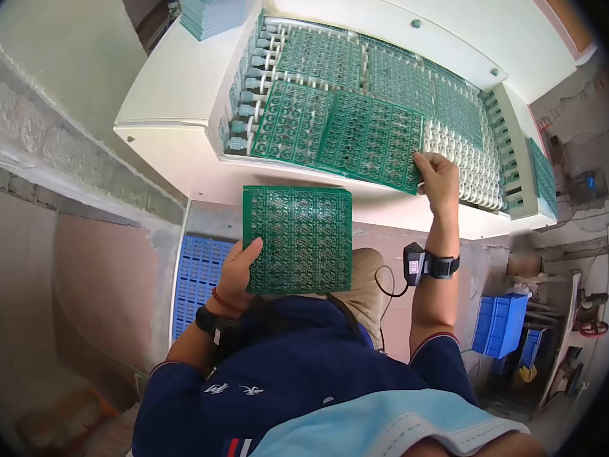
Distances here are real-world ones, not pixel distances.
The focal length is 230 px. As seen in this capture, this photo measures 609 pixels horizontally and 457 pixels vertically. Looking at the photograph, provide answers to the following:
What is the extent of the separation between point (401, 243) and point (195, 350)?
4.223ft

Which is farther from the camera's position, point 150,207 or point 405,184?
point 150,207

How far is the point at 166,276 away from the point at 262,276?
3.493ft

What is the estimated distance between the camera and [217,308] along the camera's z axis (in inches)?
13.19

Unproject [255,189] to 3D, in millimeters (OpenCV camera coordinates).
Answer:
(-74, -59, 345)

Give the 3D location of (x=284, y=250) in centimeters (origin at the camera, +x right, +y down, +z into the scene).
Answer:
(-3.0, 3.4, 35.1)

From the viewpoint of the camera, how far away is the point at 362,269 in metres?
0.687

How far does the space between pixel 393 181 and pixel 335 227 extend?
11.8cm

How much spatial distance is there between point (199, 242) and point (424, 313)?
111.6cm

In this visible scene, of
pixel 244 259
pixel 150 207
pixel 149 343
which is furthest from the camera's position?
pixel 149 343

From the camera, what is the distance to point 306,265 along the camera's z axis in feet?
1.177

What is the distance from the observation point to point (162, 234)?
112.4 cm

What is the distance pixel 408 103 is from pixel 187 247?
3.876ft

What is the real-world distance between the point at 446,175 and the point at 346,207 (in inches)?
6.76

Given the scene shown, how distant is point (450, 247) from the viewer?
12.30 inches

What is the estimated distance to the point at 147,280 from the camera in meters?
1.064

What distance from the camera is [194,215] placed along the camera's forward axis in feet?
3.892

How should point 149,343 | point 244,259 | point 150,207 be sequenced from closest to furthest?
point 244,259 < point 150,207 < point 149,343

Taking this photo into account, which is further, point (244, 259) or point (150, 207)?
point (150, 207)

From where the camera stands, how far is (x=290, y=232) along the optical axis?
1.157 feet

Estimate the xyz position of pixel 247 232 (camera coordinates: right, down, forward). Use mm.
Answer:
(-85, 7, 343)

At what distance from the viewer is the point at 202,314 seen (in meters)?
0.335
